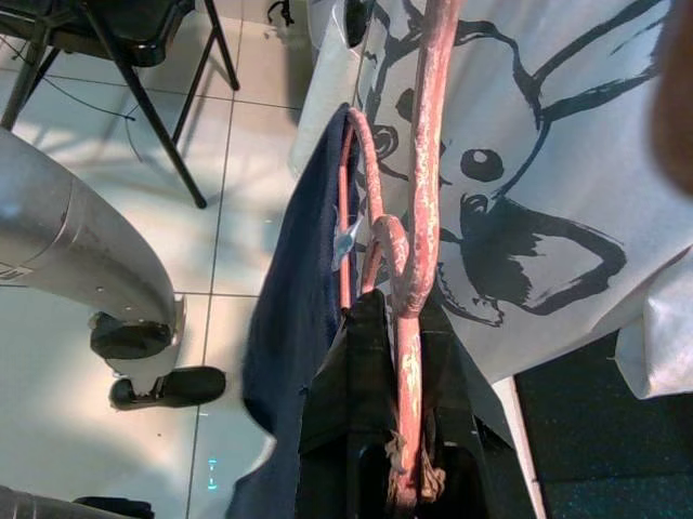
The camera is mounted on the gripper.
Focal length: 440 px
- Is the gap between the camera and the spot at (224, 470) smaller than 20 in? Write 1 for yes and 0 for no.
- 0
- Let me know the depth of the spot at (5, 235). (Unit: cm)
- about 28.7 cm
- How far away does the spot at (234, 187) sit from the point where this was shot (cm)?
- about 101.3 cm
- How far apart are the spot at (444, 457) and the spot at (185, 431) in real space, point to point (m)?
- about 0.804 m
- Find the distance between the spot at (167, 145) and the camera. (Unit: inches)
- about 33.2 in
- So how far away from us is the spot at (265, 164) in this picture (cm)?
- about 106.1 cm
